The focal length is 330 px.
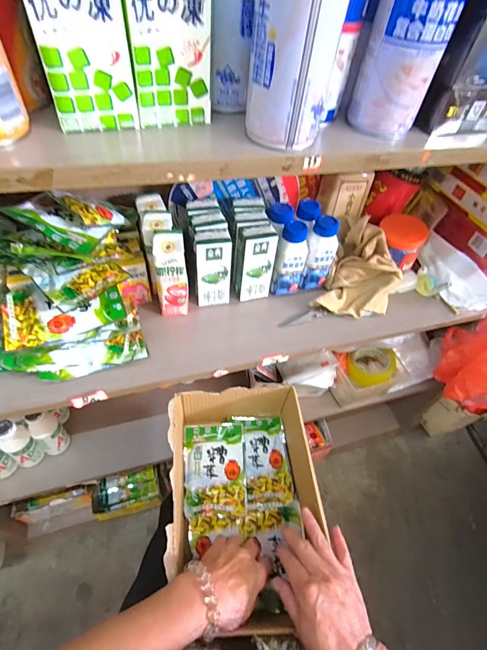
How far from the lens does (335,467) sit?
3.714 ft

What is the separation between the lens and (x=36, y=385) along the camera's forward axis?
0.460 meters

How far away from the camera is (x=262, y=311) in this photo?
0.598m

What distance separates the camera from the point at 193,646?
1.143 ft

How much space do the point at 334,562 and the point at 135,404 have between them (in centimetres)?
53.9

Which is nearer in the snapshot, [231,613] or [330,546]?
[231,613]

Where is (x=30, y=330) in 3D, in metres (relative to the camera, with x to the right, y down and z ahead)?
(-0.278, 0.007, 0.434)

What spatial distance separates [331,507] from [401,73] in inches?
44.38

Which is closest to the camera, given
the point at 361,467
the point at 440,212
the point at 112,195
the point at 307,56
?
the point at 307,56

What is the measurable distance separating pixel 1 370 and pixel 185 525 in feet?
1.153

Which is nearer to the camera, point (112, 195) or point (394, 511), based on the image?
point (112, 195)

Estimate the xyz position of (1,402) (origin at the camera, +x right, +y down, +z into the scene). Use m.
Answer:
(-0.325, 0.104, 0.446)

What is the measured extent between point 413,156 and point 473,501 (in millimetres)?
1336

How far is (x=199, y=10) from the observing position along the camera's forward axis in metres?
0.244

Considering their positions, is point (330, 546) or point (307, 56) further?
point (330, 546)

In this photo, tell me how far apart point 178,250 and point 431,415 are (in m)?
1.082

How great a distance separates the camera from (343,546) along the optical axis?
0.414 metres

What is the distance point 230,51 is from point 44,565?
1.181 m

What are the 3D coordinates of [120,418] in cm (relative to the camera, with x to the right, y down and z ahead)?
(-28.5, 21.6, 77.0)

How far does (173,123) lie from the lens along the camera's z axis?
0.968 feet

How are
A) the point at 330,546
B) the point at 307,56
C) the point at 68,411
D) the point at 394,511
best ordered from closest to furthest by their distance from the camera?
the point at 307,56, the point at 330,546, the point at 68,411, the point at 394,511

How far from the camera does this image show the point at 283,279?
586mm

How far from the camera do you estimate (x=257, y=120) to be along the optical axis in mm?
277
